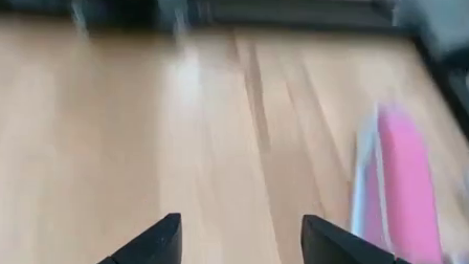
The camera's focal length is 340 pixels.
**Question:** Current distance from fingertips to the plain pink roll at column 408, row 184? Give it in m.
**Answer:** Approximately 0.185 m.

